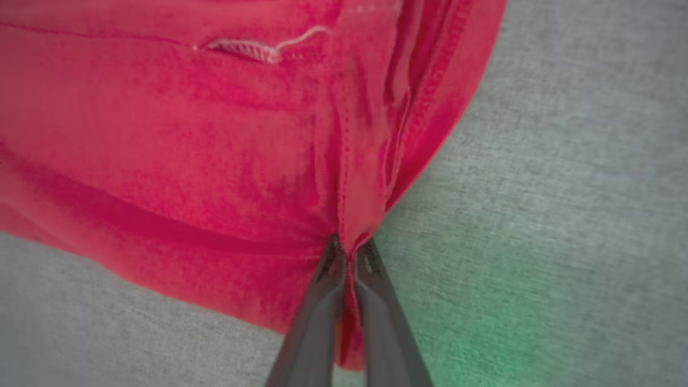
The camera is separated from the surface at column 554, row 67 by 3.1 inches.
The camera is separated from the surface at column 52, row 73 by 4.2 inches.
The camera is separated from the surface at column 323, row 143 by 3.4 inches.
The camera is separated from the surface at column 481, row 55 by 3.1 inches.
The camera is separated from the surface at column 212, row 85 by 3.7 inches.
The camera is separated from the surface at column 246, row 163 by 3.7 inches.
